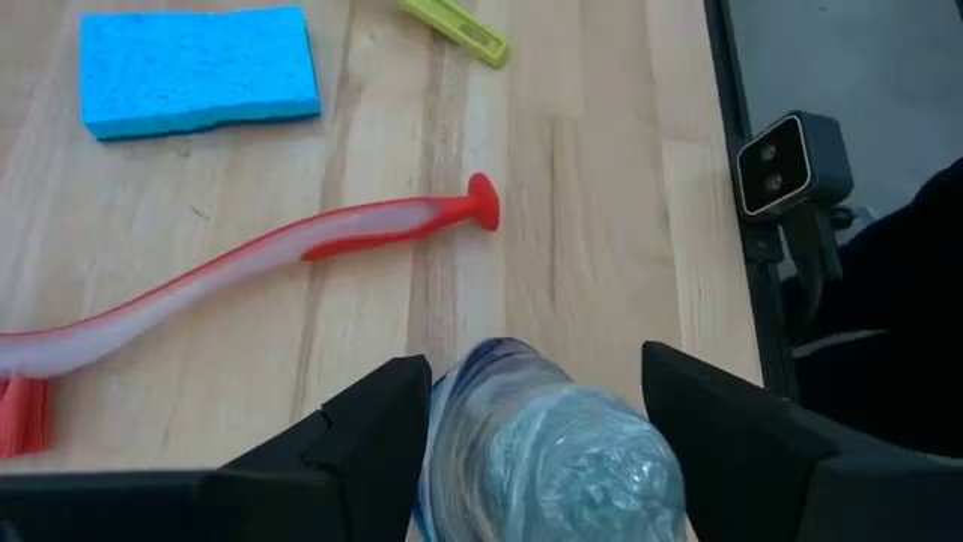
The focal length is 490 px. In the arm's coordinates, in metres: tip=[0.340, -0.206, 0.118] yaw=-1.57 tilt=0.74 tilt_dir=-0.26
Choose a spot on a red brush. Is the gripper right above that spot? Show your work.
Red brush: at (41, 354)
Where the gripper would land: (450, 409)
Error right in the image ~ -0.155 m
Error up in the image ~ 0.015 m
Image right, in the arm's axes = (cos(yaw), sin(yaw)) = (cos(-1.57), sin(-1.57)) = (0.001, -1.000)
Image up, in the arm's axes = (-sin(yaw), cos(yaw)) = (1.000, 0.001)
Move = error right * image right + error up * image up = -0.155 * (0.001, -1.000) + 0.015 * (1.000, 0.001) = (0.015, 0.155) m
Goal = tip + move = (0.340, -0.206) + (0.015, 0.155) = (0.355, -0.051) m
Distance to move = sqrt(0.015**2 + 0.155**2) = 0.156 m
Lined up (within 0.02 m)? 0.156 >= 0.02, so no
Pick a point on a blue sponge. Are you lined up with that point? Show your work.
Blue sponge: at (185, 73)
Where the gripper would land: (450, 409)
Error right in the image ~ -0.134 m
Error up in the image ~ 0.152 m
Image right, in the arm's axes = (cos(yaw), sin(yaw)) = (cos(-1.57), sin(-1.57)) = (0.001, -1.000)
Image up, in the arm's axes = (-sin(yaw), cos(yaw)) = (1.000, 0.001)
Move = error right * image right + error up * image up = -0.134 * (0.001, -1.000) + 0.152 * (1.000, 0.001) = (0.152, 0.134) m
Goal = tip + move = (0.340, -0.206) + (0.152, 0.134) = (0.492, -0.072) m
Distance to move = sqrt(0.152**2 + 0.134**2) = 0.203 m
Lined up (within 0.02 m)? 0.203 >= 0.02, so no
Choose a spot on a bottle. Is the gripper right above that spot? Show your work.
Bottle: at (587, 496)
Where the gripper would land: (450, 409)
Error right in the image ~ 0.002 m
Error up in the image ~ -0.026 m
Image right, in the arm's axes = (cos(yaw), sin(yaw)) = (cos(-1.57), sin(-1.57)) = (0.001, -1.000)
Image up, in the arm's axes = (-sin(yaw), cos(yaw)) = (1.000, 0.001)
Move = error right * image right + error up * image up = 0.002 * (0.001, -1.000) + (-0.026) * (1.000, 0.001) = (-0.026, -0.002) m
Goal = tip + move = (0.340, -0.206) + (-0.026, -0.002) = (0.314, -0.208) m
Distance to move = sqrt((-0.026)**2 + (-0.002)**2) = 0.026 m
Lined up (within 0.02 m)? 0.026 >= 0.02, so no
